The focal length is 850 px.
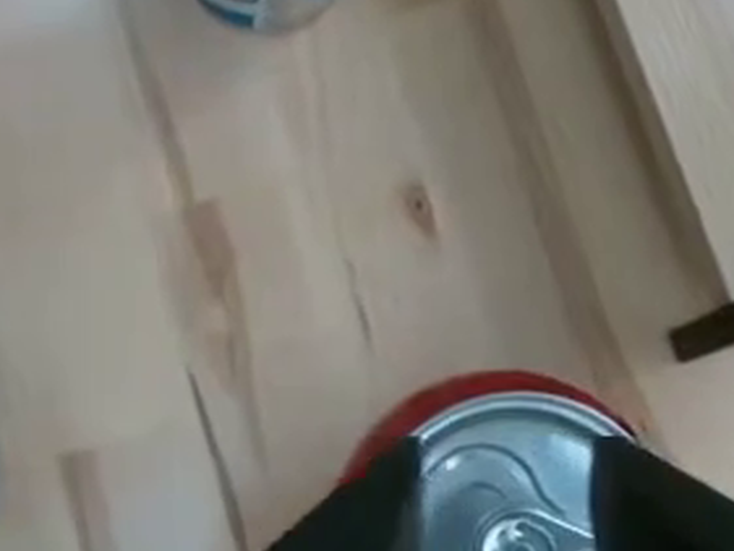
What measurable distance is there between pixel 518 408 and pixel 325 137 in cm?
16.1

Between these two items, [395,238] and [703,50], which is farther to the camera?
[395,238]

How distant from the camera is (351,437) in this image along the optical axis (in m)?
0.260

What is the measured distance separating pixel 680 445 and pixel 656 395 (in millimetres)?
17

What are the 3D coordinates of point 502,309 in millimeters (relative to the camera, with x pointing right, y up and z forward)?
(44, -11, 269)

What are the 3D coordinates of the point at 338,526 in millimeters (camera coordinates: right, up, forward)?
(-3, -23, 77)

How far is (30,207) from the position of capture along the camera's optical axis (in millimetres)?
276

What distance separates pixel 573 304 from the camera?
27.0 cm

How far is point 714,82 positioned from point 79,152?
0.639 feet

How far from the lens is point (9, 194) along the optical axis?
0.908ft

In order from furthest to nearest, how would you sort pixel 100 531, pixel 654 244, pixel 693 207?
pixel 654 244 → pixel 100 531 → pixel 693 207

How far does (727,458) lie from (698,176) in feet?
0.305

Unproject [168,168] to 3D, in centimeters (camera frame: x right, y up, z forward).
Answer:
(-6.2, 3.3, 27.9)

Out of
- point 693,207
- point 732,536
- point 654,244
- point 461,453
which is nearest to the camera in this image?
point 732,536

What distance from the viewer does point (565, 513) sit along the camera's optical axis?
0.449ft

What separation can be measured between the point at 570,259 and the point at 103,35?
16.8 cm

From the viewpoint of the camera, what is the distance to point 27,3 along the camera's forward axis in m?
0.291

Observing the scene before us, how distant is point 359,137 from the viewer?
0.925ft

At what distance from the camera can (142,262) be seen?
272 mm

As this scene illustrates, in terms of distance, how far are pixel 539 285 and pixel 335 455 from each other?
3.31 inches

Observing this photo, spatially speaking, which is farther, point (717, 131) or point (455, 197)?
point (455, 197)

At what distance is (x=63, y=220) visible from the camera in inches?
10.82
